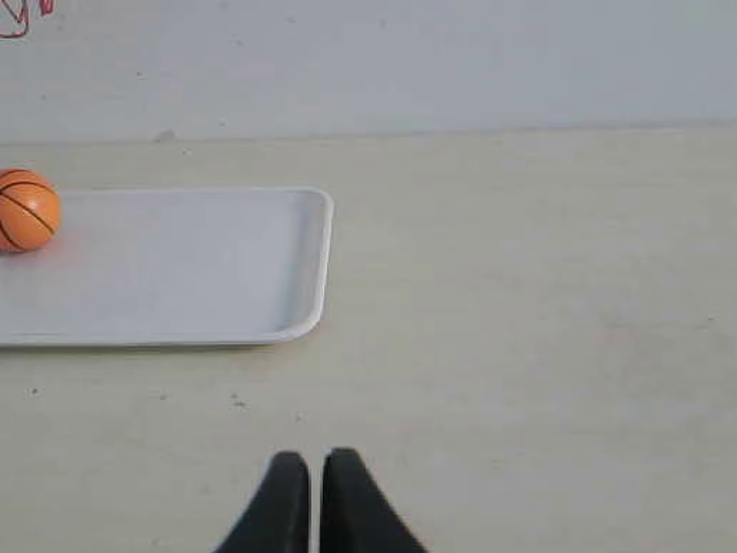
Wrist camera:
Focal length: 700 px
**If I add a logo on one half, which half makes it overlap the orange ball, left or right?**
left

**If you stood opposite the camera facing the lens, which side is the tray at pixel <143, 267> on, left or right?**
right

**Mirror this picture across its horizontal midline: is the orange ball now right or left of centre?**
left

